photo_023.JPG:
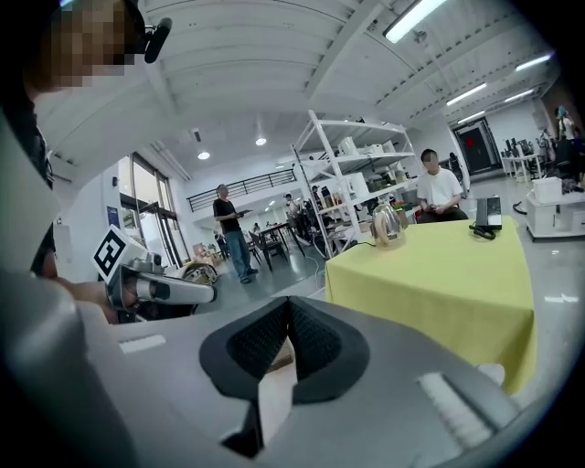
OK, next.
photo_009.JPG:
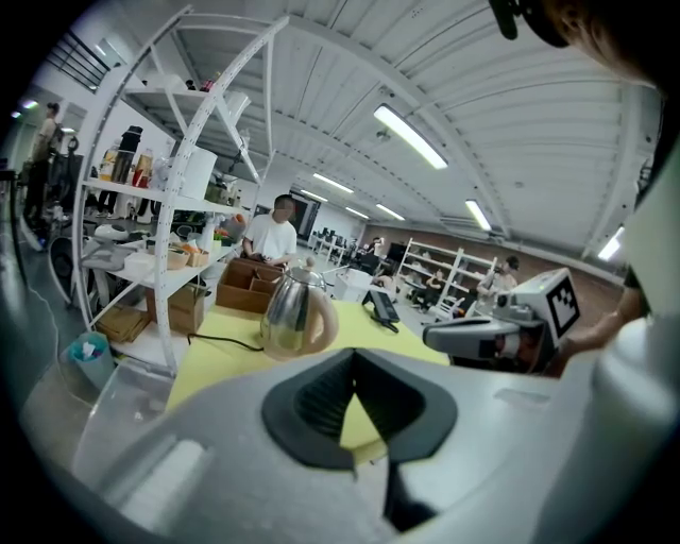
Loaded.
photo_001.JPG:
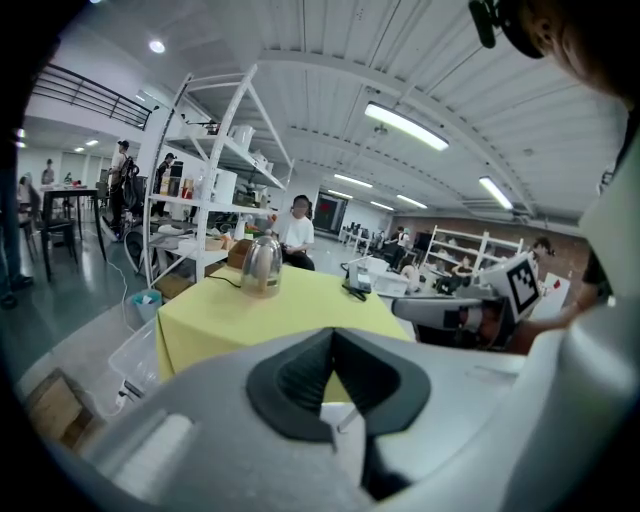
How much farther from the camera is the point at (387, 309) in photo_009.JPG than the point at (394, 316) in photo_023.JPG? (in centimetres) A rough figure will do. 38
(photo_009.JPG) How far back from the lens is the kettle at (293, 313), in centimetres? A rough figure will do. 31
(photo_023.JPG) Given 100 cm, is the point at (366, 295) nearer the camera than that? Yes
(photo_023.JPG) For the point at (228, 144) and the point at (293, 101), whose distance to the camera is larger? point at (228, 144)
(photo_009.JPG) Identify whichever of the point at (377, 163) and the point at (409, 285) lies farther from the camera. point at (409, 285)
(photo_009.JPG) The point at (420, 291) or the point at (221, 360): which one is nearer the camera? point at (221, 360)
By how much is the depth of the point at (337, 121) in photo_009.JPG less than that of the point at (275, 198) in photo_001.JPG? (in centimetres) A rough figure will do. 320
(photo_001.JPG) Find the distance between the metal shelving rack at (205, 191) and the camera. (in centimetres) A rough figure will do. 70
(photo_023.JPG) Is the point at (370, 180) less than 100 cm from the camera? No
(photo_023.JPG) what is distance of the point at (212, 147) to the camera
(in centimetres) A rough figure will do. 489
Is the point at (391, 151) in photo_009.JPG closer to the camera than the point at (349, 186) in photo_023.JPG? No
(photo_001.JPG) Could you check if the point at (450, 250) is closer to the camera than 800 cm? Yes
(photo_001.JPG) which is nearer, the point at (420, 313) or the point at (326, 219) point at (420, 313)
